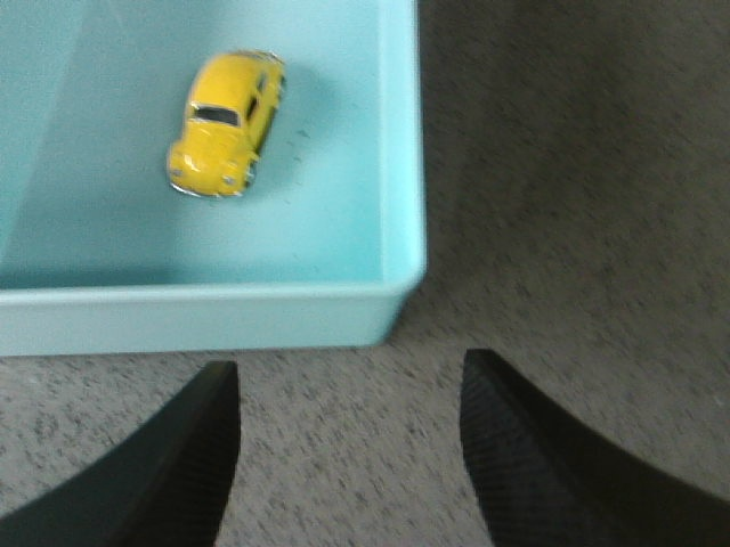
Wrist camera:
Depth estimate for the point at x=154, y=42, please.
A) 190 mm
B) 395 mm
B) 395 mm
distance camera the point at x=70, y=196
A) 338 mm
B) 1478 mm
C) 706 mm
A) 338 mm
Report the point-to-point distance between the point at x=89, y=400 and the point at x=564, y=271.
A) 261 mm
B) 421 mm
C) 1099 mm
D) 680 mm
A) 261 mm
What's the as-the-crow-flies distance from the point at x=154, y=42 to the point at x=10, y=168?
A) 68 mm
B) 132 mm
B) 132 mm
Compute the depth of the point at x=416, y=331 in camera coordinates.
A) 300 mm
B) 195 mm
A) 300 mm
